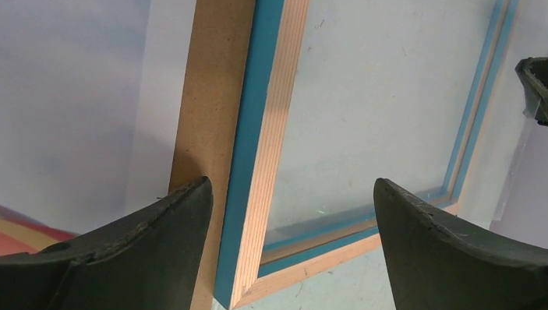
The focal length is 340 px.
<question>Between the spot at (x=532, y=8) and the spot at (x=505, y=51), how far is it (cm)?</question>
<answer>12.6 centimetres</answer>
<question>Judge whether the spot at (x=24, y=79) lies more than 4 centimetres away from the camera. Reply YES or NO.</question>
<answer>YES</answer>
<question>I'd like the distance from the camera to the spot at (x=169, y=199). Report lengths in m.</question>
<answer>0.116 metres</answer>
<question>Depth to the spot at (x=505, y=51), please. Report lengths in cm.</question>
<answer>37.5 centimetres</answer>
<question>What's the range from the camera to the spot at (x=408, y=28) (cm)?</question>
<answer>24.0 centimetres</answer>
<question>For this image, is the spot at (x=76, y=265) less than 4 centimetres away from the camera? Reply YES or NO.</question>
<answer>NO</answer>
